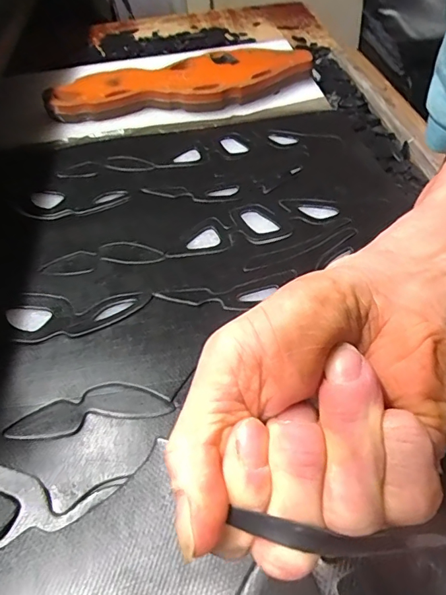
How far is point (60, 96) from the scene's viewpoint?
1.800ft

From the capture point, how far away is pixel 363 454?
13.2cm

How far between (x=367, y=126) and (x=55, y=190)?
13.99 inches

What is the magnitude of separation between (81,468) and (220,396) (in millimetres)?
152

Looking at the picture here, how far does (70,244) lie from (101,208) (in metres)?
0.054

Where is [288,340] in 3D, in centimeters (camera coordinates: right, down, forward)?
(2.1, 1.4, 14.5)

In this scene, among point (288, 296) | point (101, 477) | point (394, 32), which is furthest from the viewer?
point (394, 32)

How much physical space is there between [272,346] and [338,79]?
1.897 ft

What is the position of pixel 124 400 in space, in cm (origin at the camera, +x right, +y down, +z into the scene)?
(-6.2, 6.5, 28.6)

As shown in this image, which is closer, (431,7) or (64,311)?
(64,311)

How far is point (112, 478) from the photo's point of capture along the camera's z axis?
0.823ft

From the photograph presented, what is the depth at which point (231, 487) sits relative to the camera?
0.133 meters

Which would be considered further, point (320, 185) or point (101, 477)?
point (320, 185)

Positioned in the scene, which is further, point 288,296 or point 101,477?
point 101,477

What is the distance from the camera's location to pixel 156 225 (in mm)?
394

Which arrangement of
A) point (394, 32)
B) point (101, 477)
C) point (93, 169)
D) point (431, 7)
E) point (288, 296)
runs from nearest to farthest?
1. point (288, 296)
2. point (101, 477)
3. point (93, 169)
4. point (394, 32)
5. point (431, 7)

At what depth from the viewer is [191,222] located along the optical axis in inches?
15.50

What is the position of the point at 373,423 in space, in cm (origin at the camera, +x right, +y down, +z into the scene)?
(4.5, 3.8, 13.7)

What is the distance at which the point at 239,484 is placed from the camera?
0.437 feet

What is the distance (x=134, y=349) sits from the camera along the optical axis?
311 mm

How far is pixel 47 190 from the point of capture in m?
0.449

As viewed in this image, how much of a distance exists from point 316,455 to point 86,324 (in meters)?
0.232

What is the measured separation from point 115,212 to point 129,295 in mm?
109
